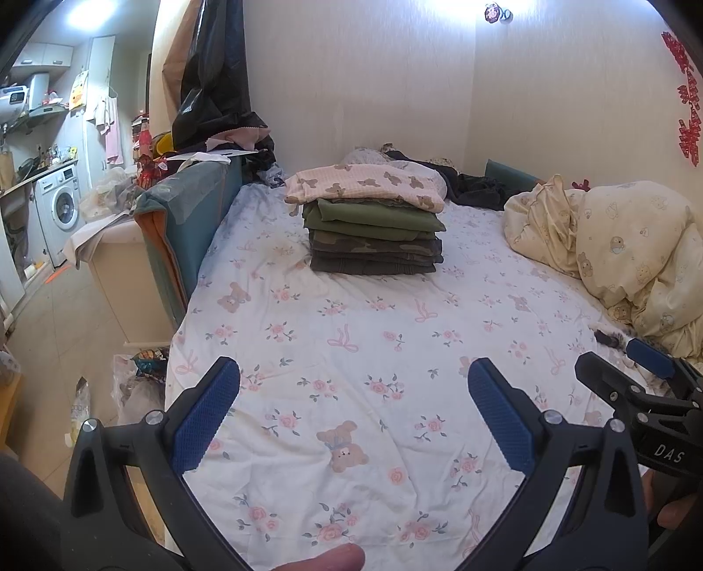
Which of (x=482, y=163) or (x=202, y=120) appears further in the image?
(x=482, y=163)

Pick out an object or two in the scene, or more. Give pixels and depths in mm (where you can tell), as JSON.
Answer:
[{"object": "crumpled cream duvet", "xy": [615, 245]}, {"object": "teal headboard", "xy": [189, 219], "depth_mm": 421}, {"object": "floral bedsheet", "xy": [351, 333], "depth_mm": 434}]

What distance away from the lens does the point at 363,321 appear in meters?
0.463

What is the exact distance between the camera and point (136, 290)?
1.940ft

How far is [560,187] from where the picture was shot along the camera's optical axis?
63.3cm

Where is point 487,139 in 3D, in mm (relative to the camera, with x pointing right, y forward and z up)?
(877, 1427, 936)

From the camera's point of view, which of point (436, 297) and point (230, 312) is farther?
point (436, 297)

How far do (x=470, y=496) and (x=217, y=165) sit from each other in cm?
86.1

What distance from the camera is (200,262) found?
1.631 ft

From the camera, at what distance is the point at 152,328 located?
67.5 cm

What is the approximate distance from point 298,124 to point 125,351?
139.3cm

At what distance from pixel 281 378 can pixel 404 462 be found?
19.2 centimetres

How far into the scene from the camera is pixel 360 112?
4.474ft

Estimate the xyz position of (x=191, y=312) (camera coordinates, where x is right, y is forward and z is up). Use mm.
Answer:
(-281, 409, -52)

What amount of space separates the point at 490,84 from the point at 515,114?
0.300 meters

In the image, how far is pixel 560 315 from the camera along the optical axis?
496 millimetres

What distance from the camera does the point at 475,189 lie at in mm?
1220

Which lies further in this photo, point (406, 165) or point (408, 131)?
point (408, 131)
